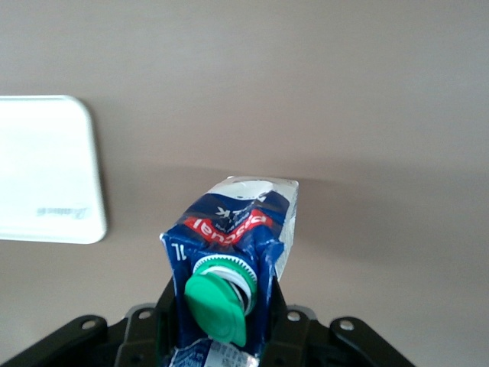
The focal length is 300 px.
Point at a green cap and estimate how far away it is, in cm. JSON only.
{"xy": [215, 303], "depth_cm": 11.6}
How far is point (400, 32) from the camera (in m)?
0.331
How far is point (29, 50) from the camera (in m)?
0.389
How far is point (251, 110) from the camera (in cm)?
37.5
